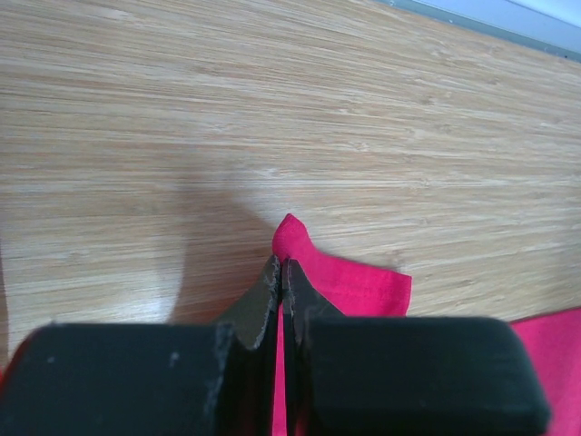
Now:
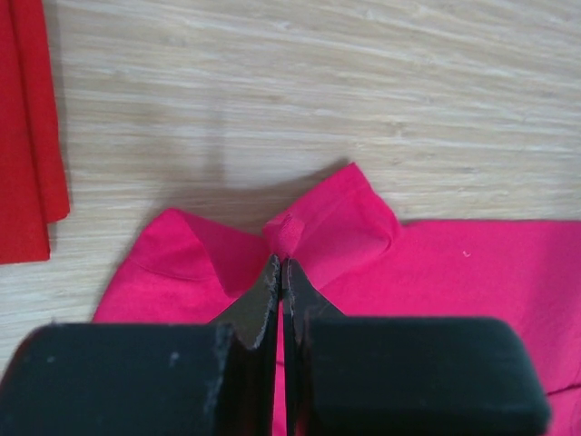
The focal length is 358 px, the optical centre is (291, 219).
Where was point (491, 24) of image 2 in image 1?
[486, 138]
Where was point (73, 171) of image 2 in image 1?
hidden
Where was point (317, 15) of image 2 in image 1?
[307, 156]
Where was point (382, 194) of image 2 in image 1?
hidden
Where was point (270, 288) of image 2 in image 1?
on the gripper
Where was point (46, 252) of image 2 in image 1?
out of view
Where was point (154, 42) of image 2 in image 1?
[119, 214]
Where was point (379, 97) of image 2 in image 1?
[375, 229]
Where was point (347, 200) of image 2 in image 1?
hidden
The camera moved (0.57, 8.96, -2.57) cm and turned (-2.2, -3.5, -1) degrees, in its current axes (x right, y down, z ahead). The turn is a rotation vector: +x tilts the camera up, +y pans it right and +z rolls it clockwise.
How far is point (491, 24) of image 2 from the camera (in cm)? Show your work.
In image 1: (486, 138)
Lens distortion: small
With the camera's turn undone = (486, 138) rotated by (2.2, 3.5, 1) degrees = (519, 124)
Disparity in y = 124 - 24 = 100 px
Pixels from centre = 124 - 219 = -95 px
Depth = (focal length * move down - pixels from centre * move ahead) / disparity = (358 * 8.96 - (-95) * (-2.57)) / 100 = (3207.68 - 244.15) / 100 = 2963.53 / 100 = 29.6 cm
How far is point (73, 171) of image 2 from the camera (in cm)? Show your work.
In image 1: hidden, so can't triangulate
Depth ≈ 19.8 cm
